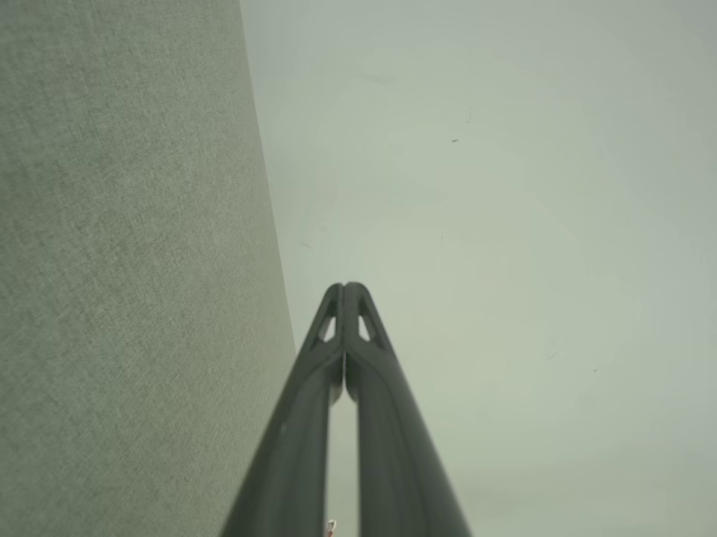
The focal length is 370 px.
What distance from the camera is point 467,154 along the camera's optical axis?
0.546 metres

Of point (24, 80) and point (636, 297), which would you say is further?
point (636, 297)

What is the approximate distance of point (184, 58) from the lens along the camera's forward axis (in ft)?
0.890

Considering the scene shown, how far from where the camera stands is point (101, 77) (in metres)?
0.186

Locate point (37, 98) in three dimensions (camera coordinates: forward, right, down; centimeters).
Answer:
(14.5, -13.7, -7.3)

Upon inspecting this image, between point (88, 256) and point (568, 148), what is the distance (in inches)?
22.75

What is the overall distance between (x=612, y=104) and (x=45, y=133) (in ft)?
2.002

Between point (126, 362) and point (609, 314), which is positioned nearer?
point (126, 362)

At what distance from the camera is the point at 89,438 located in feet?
0.542

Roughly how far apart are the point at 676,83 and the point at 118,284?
0.664 metres

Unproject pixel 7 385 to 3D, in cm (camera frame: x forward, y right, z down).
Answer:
(12.6, -13.6, 4.5)

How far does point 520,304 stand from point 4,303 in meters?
0.641

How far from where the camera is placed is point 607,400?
68.1 cm

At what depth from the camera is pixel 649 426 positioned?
69.8cm

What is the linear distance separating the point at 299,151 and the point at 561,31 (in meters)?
0.379

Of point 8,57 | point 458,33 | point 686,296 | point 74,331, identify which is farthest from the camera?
point 686,296

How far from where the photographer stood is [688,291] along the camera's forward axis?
59.3 centimetres

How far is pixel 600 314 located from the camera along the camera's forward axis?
619 millimetres

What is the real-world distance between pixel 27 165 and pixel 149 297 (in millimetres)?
98

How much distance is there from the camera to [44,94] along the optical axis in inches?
5.84

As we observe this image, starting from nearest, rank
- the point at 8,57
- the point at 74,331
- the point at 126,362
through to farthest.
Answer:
1. the point at 8,57
2. the point at 74,331
3. the point at 126,362

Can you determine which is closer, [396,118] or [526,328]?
[396,118]

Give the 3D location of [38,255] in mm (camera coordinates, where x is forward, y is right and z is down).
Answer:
(143, -136, -6)
